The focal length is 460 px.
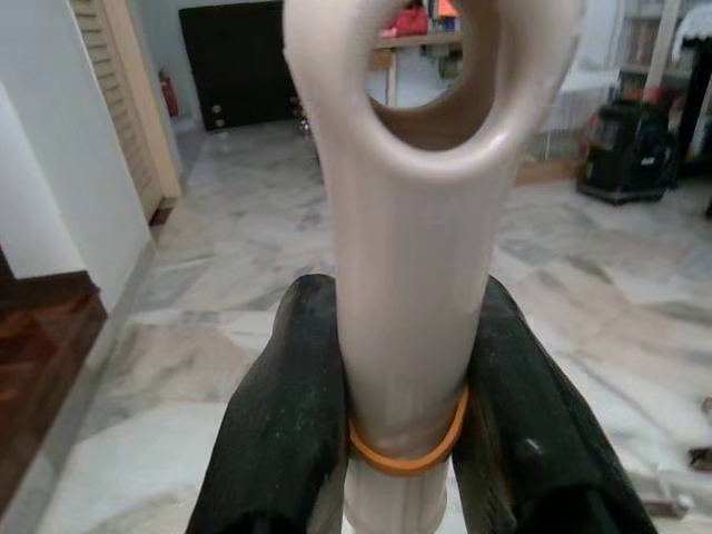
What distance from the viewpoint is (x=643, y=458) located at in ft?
3.020

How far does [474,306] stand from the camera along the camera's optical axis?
63 millimetres

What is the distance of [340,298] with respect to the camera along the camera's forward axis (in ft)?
0.204

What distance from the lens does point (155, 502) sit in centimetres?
90.4

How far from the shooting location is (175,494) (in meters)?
0.914

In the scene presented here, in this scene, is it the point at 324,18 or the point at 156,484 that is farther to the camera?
the point at 156,484

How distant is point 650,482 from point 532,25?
1076 millimetres

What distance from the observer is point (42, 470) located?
36.58 inches

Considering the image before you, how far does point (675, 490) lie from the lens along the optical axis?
0.868 meters

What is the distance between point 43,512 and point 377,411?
1148 millimetres

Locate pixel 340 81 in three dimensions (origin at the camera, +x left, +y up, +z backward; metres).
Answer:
(0.003, 0.028, -0.069)

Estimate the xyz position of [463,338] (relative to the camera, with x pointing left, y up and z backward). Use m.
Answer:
(-0.014, -0.010, -0.064)

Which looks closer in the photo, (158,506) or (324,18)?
(324,18)

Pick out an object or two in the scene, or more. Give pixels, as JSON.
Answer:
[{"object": "beige broom handle", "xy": [411, 234]}]

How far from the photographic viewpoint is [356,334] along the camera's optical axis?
62 millimetres
